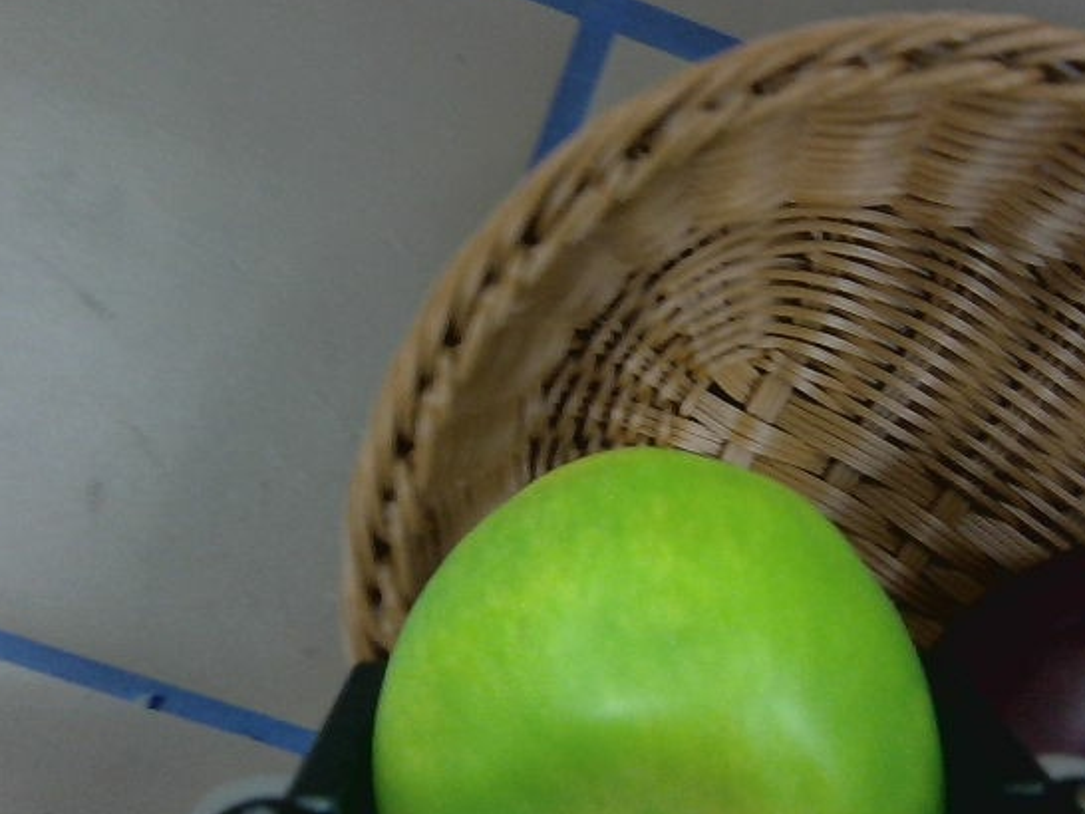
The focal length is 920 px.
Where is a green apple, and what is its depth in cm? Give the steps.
Location: (656, 656)
Endpoints: (400, 640), (909, 640)
Size in the image = 909 − 400 = 509 px
Real size ≈ 7.9 cm
Distance = focal length × real size ÷ size in the image = 920 × 7.9 ÷ 509 = 14.3 cm
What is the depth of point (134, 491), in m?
0.272
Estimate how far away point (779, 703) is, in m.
0.129
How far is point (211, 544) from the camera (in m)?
0.276
